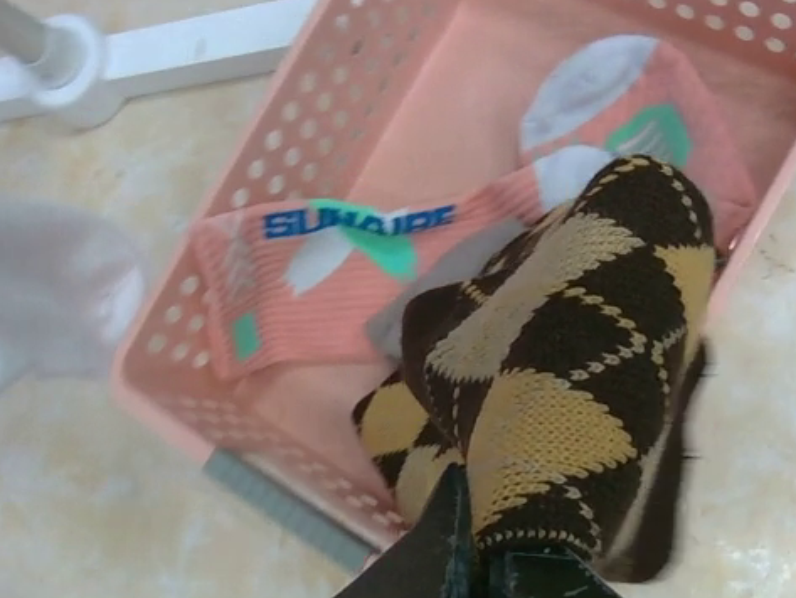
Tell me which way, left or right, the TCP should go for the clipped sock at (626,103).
right
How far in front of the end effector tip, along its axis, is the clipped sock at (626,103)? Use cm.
23.3 centimetres
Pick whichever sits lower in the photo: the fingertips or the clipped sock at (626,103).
the fingertips
